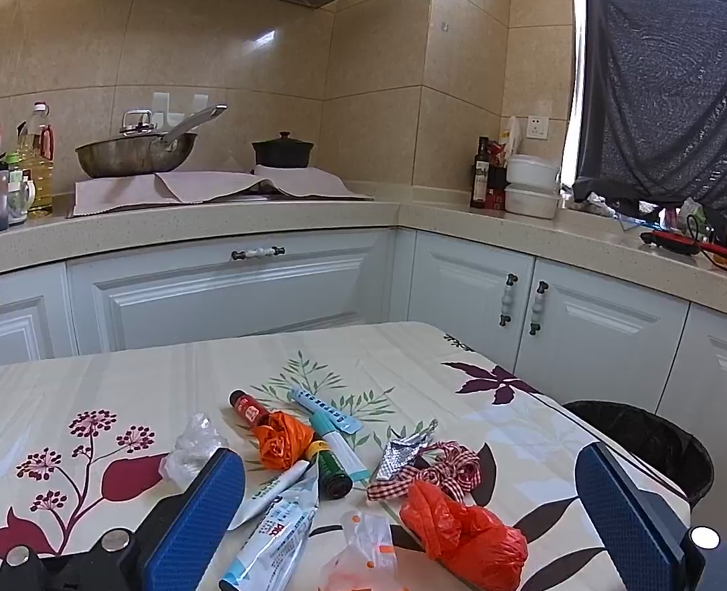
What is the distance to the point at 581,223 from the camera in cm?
119.3

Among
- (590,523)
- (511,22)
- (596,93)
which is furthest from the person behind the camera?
(511,22)

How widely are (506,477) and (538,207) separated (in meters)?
1.07

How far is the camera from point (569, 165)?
126.3 cm

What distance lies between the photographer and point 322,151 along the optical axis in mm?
1462

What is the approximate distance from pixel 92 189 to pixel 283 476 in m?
0.75

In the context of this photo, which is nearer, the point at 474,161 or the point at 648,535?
the point at 648,535

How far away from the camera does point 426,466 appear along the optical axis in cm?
33.0

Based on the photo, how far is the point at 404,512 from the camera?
0.770 feet

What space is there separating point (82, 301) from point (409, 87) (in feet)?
3.38

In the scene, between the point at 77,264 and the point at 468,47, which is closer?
the point at 77,264

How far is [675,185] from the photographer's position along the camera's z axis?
99.6 centimetres

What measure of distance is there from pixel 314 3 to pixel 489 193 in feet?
3.16

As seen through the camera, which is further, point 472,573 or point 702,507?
point 702,507

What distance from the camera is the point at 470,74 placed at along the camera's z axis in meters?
1.21

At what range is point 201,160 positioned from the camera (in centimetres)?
120.5

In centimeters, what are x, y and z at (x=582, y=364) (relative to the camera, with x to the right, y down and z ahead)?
(44.9, 13.6, 75.1)

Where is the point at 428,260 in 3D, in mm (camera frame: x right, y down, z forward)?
(161, -90, 1026)

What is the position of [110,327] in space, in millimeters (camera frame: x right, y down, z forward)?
(-470, 46, 654)

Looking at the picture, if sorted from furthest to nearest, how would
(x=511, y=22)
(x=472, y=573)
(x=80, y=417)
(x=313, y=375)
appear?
(x=511, y=22) → (x=313, y=375) → (x=80, y=417) → (x=472, y=573)

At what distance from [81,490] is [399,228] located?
947mm

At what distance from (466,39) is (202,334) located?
1.19m

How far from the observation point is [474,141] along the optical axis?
1.29 metres
